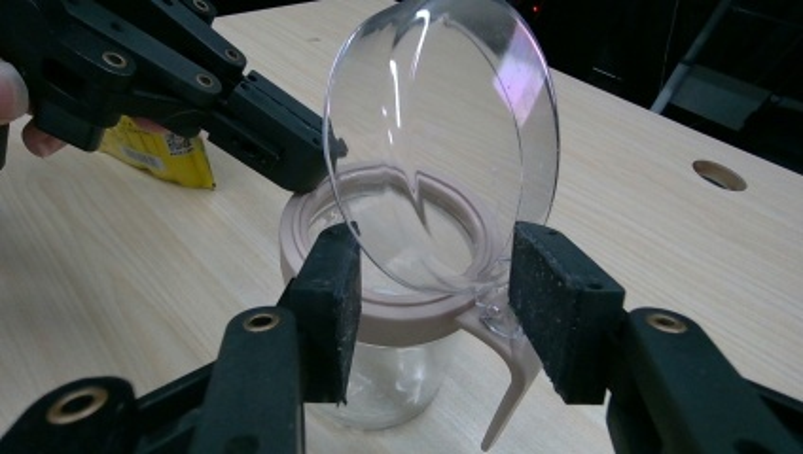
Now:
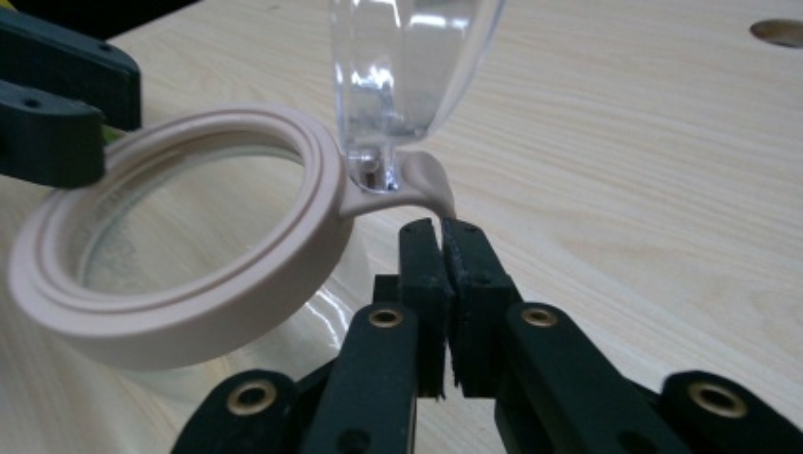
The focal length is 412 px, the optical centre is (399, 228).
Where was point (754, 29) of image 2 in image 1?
[695, 164]
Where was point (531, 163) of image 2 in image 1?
hidden
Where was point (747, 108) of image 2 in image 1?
[688, 226]
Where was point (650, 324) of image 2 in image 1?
hidden
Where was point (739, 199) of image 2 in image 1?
[679, 294]
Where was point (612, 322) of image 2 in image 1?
hidden
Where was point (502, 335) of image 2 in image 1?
on the gripper
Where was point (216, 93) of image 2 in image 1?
hidden
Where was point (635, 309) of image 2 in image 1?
hidden
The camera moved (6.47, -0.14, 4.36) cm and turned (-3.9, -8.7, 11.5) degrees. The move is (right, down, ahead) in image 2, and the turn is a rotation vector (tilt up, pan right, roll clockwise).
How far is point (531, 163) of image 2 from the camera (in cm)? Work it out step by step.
In image 1: hidden, so can't triangulate
Depth ≈ 23.3 cm
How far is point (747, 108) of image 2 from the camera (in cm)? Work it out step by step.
In image 1: (688, 226)
Lens distortion: small
Without the rotation = (688, 226) rotated by (3.9, 8.7, -11.5) degrees = (786, 123)
Parallax in x = 786 - 747 = 39 px
Pixels from centre = 786 - 399 = 387 px
Depth = (focal length · move right - pixels from centre · move ahead) / parallax = (412 · 6.47 - 387 · 4.36) / 39 = (2665.64 - 1687.32) / 39 = 978.32 / 39 = 25.1 cm
